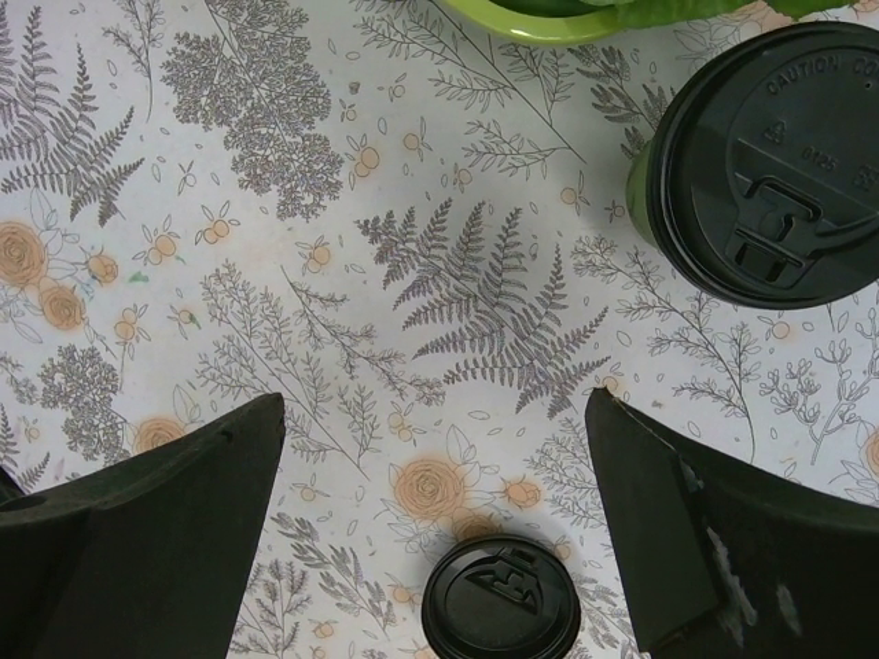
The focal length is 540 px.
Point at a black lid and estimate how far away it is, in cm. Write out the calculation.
Location: (764, 175)
Opposite edges: (762, 36), (762, 306)
Apparent size = 306 - 36 = 270 px
Real size: about 8.5 cm
Depth = focal length * real size / apparent size = 540 * 8.5 / 270 = 17.0 cm
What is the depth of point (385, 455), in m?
0.33
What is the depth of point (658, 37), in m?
0.27
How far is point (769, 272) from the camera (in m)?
0.17
